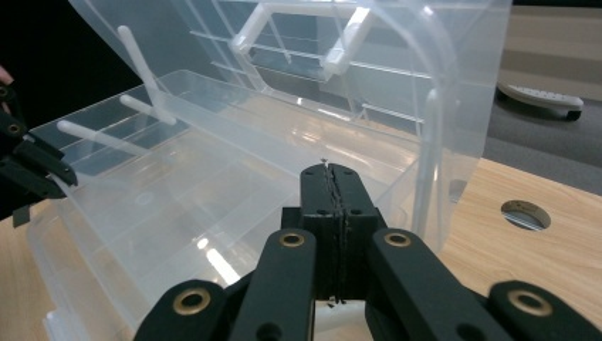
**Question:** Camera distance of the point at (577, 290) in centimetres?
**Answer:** Roughly 29 centimeters

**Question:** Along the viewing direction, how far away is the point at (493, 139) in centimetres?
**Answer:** Roughly 148 centimeters

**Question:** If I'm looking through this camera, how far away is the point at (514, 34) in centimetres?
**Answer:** Roughly 114 centimeters

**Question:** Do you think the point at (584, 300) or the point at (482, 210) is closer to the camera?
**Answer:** The point at (584, 300)

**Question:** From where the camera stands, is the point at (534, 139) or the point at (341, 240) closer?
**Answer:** The point at (341, 240)

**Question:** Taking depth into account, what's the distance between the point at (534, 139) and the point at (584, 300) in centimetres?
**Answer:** Roughly 146 centimeters

